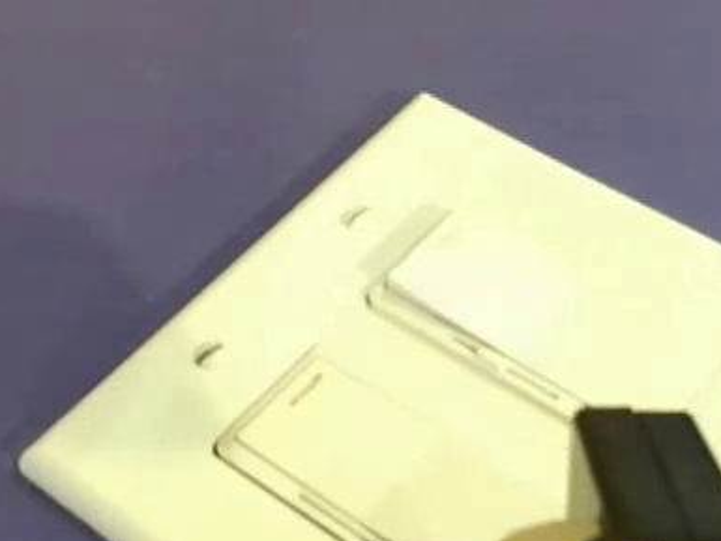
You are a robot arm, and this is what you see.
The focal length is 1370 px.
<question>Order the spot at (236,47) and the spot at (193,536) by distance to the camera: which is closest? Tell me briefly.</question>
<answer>The spot at (193,536), by the look of it.</answer>
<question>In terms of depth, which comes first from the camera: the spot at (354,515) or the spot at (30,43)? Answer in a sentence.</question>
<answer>Pretty sure it's the spot at (354,515).</answer>
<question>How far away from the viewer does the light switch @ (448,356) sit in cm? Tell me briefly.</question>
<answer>About 27 cm.</answer>
